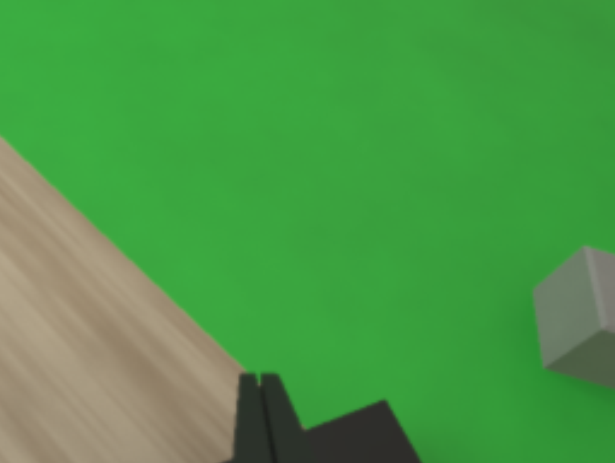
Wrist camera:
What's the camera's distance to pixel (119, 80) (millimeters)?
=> 261 mm
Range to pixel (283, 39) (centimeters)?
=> 31.2 cm
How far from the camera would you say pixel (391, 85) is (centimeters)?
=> 31.3 cm
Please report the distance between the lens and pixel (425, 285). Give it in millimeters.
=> 244 mm
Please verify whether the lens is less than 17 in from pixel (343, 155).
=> yes
